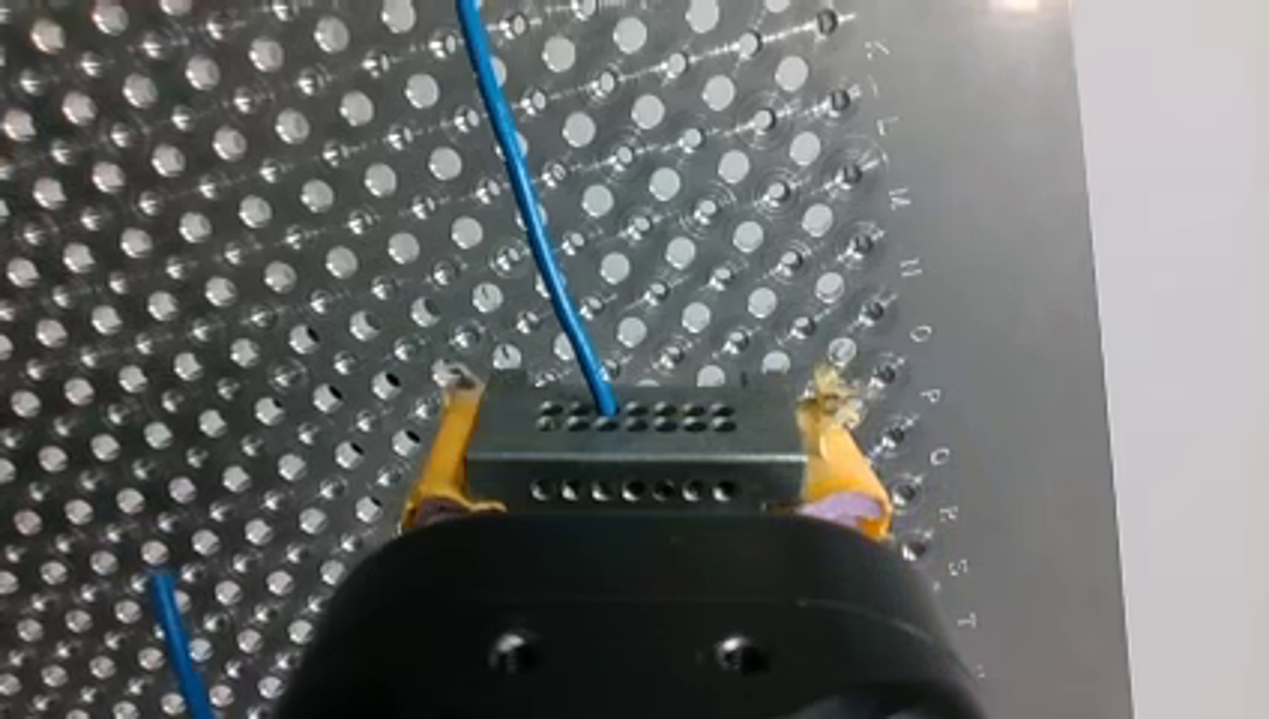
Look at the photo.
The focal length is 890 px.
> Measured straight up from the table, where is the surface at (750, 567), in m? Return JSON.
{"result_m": 0.189}
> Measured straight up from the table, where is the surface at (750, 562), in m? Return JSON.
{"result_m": 0.188}
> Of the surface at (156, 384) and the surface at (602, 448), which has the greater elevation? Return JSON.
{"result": "surface at (602, 448)"}
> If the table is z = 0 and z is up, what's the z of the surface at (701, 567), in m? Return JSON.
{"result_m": 0.189}
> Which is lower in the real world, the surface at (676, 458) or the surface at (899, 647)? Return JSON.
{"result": "surface at (676, 458)"}
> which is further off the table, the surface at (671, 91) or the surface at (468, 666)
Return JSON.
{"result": "surface at (468, 666)"}
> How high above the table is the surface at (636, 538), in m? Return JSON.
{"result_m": 0.185}
